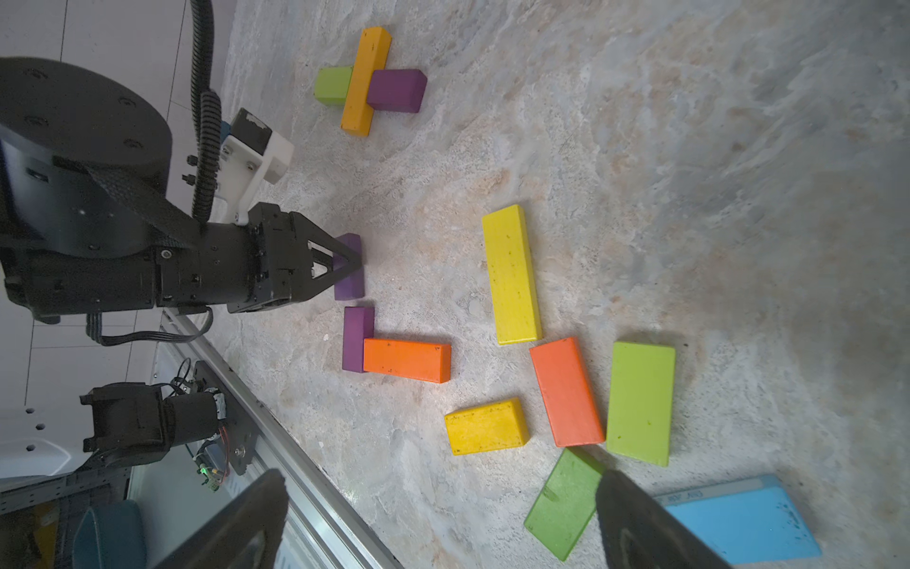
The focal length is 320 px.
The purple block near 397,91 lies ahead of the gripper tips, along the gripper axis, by 283 mm.
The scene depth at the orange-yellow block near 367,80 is 320 mm.
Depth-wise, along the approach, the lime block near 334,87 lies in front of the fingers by 346 mm.
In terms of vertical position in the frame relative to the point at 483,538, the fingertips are further up.
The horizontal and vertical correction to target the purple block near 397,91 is 43 mm to the left and 119 mm up.
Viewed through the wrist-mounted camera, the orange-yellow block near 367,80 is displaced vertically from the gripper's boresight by 130 mm up.
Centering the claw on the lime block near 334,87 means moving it 121 mm to the left and 128 mm up.
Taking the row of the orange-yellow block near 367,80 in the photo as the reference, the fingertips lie below it.
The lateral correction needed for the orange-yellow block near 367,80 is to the left.
